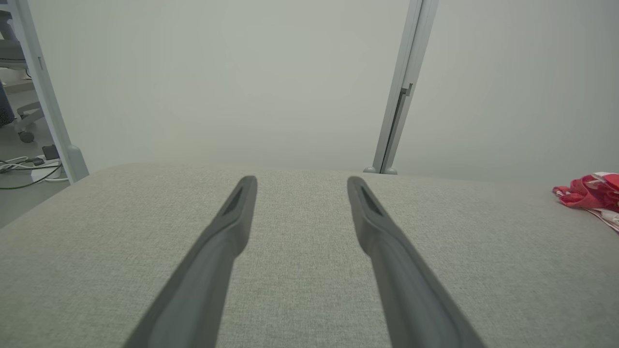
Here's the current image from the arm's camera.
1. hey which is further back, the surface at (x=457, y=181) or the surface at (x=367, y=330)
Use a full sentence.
Between the surface at (x=457, y=181) and the surface at (x=367, y=330), the greater distance from the camera belongs to the surface at (x=457, y=181).
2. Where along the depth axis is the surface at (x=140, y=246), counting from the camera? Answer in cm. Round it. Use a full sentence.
The estimated depth of the surface at (x=140, y=246) from the camera is 26 centimetres.
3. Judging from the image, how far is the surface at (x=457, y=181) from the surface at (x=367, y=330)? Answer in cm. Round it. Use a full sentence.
The 3D distance between the surface at (x=457, y=181) and the surface at (x=367, y=330) comes to 36 centimetres.
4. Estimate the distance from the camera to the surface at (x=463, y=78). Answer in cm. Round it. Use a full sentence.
Measured from the camera, the surface at (x=463, y=78) is 64 centimetres away.
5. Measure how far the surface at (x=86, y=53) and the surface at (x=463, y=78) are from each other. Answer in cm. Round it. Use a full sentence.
The straight-line distance between the surface at (x=86, y=53) and the surface at (x=463, y=78) is 105 centimetres.
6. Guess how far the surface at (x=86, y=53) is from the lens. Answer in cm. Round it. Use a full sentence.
The distance between the lens and the surface at (x=86, y=53) is 63 centimetres.
